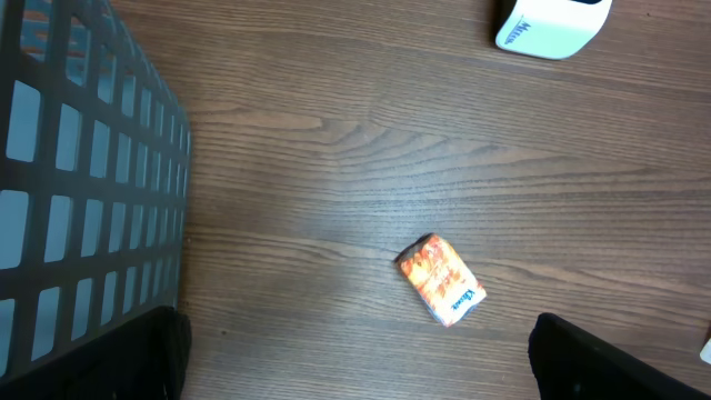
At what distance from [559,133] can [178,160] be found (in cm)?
38.0

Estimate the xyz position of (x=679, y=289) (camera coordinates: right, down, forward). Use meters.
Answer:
(0.352, 0.096, 0.389)

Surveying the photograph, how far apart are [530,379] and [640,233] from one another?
0.652ft

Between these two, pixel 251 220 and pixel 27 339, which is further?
pixel 251 220

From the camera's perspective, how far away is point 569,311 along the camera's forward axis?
0.377 meters

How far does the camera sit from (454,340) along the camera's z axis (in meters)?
0.364

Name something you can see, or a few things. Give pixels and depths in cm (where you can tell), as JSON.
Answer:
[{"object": "small orange packet", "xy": [441, 277], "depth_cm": 33.8}, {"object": "dark mesh basket", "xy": [77, 177]}]

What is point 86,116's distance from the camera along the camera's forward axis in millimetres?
156

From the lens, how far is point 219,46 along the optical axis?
0.364 metres

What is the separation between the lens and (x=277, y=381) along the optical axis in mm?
347

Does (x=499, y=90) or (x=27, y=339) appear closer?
(x=27, y=339)

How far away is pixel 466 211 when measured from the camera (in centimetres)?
37.4

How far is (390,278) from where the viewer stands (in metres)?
0.363

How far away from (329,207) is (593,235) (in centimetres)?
28.5

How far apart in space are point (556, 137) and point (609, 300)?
0.184 meters

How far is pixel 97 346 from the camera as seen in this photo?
0.069 m

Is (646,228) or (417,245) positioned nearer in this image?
(417,245)

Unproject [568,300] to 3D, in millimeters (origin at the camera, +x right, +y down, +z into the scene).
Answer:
(223, 105, 378)
